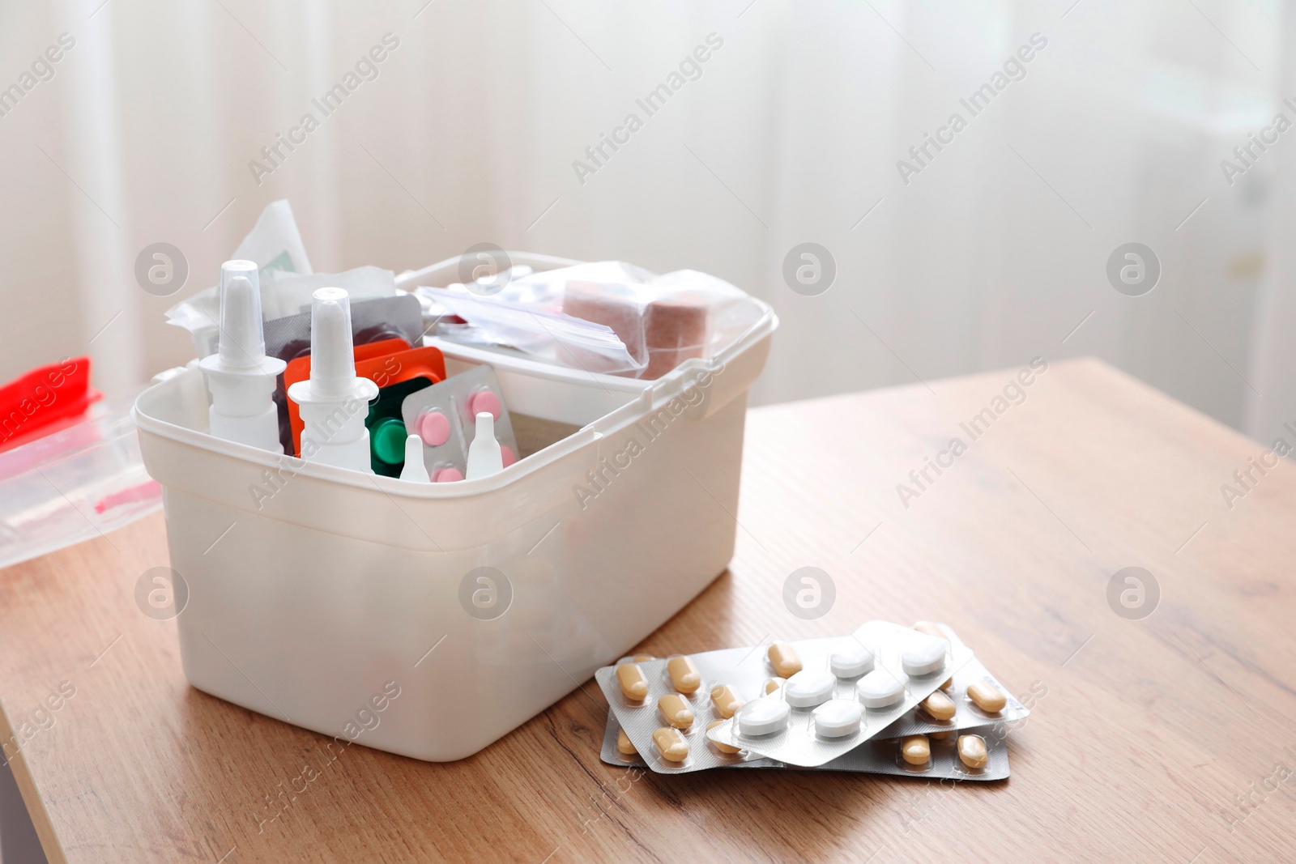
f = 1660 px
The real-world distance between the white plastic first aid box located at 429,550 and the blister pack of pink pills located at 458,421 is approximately 0.079 meters.
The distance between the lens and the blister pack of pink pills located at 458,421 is 0.661 meters.
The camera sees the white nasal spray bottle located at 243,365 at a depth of 0.623 meters.
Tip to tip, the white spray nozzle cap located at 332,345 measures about 0.040 meters.
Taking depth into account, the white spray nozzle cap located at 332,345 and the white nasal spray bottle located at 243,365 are 0.041 meters apart.
